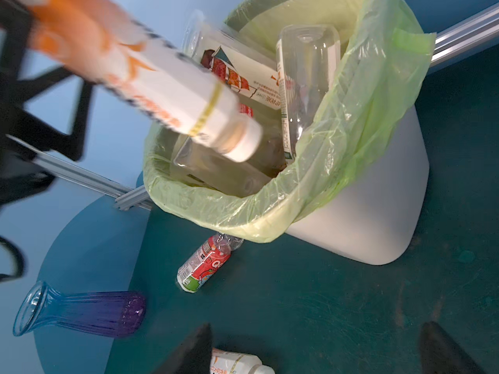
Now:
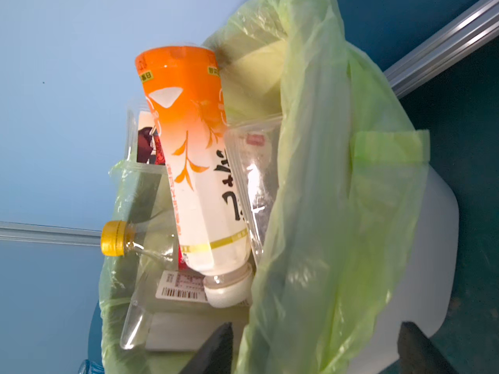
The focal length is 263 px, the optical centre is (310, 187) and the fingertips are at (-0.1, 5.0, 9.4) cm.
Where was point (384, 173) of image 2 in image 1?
[405, 55]
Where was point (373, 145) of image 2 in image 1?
[402, 37]
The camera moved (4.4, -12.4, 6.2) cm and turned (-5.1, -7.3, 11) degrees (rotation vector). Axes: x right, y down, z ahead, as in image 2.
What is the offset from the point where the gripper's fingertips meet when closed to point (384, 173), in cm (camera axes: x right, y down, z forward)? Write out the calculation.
In image 1: (405, 55)
Lens distortion: small, but non-square pixels can throw off triangulation
Estimated depth ~ 12.4 cm
Right of the camera = (x - centre x) * depth / focal length = (384 - 310) * 12.4 / 263 = 3.5 cm
Down from the camera = (y - centre y) * depth / focal length = (173 - 187) * 12.4 / 263 = -0.7 cm
Offset = (right, down, depth) - fingertips = (3.5, -0.7, 12.4) - (-0.1, 5.0, 9.4) = (3.6, -5.7, 3.0) cm
Between the fingers? no
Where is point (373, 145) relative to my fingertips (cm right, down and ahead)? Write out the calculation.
In image 1: (402, 37)
Lens distortion: small, but non-square pixels can throw off triangulation
Estimated depth ~ 12.5 cm
Right of the camera = (x - centre x) * depth / focal length = (373 - 310) * 12.5 / 263 = 3.0 cm
Down from the camera = (y - centre y) * depth / focal length = (145 - 187) * 12.5 / 263 = -2.0 cm
Offset = (right, down, depth) - fingertips = (3.0, -2.0, 12.5) - (-0.1, 5.0, 9.4) = (3.1, -7.0, 3.1) cm
Between the fingers? no
